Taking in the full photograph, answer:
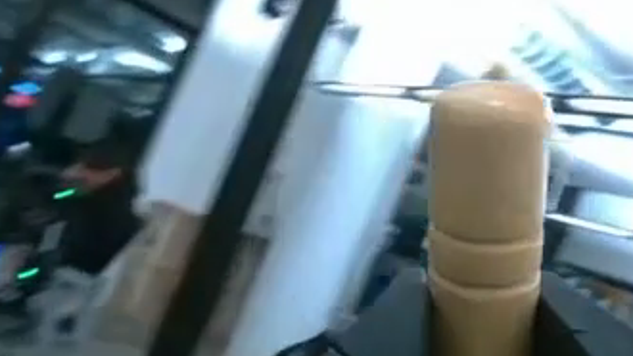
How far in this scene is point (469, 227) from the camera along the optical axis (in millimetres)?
82

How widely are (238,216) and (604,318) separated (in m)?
0.546

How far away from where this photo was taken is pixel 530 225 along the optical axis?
0.269ft

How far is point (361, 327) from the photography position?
81 millimetres

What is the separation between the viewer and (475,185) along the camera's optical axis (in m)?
0.080

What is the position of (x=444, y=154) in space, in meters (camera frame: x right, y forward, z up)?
(0.017, 0.082, 0.003)

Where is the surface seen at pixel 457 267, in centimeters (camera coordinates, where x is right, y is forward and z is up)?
(2.0, 8.4, -1.2)

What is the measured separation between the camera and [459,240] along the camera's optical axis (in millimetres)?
84

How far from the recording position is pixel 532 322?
8.6cm

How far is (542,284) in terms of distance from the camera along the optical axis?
0.303ft

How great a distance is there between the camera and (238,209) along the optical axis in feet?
2.012

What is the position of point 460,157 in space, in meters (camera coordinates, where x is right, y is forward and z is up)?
(0.019, 0.080, 0.003)

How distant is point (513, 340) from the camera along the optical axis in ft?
0.277
